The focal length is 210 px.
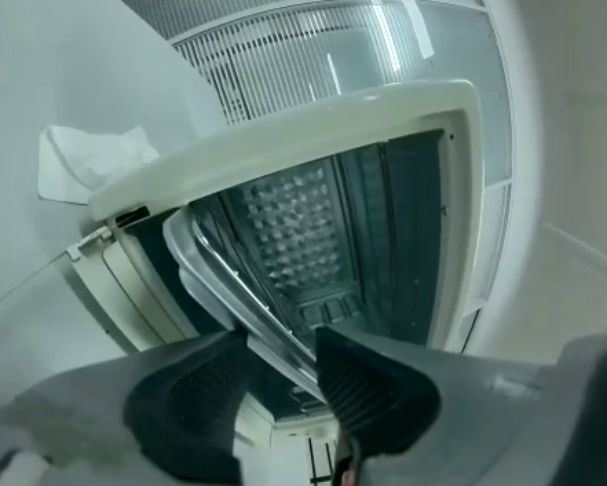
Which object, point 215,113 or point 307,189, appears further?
point 215,113

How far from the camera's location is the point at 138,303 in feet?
0.352

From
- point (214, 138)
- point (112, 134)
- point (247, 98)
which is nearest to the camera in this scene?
point (214, 138)

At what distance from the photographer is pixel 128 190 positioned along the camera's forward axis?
0.285 ft

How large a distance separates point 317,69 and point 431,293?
0.932 metres

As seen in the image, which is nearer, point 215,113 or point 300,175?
point 300,175

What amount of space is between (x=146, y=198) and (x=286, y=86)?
0.887 metres

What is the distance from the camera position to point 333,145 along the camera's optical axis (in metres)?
0.099

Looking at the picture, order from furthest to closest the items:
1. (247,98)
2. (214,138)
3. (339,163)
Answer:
(247,98), (339,163), (214,138)

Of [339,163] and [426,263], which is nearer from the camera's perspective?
[426,263]

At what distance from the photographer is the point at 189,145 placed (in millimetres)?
85

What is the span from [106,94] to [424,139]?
11.17 inches

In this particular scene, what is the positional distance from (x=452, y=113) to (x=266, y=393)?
1.222 feet

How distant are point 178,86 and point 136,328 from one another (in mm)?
438

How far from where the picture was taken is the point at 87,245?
0.079m

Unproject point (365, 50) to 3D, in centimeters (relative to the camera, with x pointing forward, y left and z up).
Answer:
(68.3, -30.0, 83.3)

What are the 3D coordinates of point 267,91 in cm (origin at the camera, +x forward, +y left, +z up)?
(71.7, 13.6, 62.7)

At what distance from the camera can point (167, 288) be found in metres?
0.134

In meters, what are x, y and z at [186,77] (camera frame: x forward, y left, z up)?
(0.347, 0.265, 0.384)

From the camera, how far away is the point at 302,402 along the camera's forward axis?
0.265 meters

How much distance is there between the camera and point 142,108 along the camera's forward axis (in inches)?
7.01

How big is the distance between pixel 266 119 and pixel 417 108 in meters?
0.081

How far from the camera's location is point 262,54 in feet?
2.101
